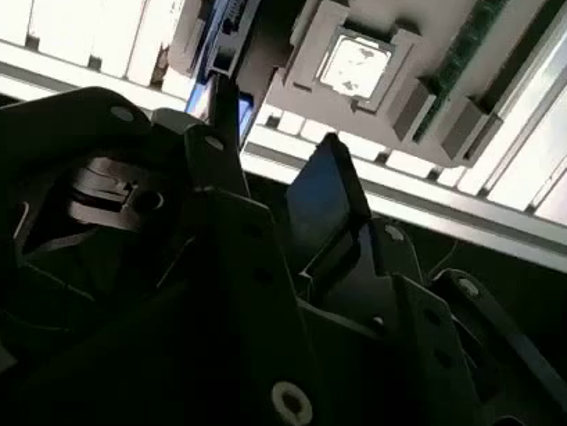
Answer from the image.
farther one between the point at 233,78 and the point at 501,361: the point at 233,78
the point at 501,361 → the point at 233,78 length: 115 mm
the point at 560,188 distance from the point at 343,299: 341 mm
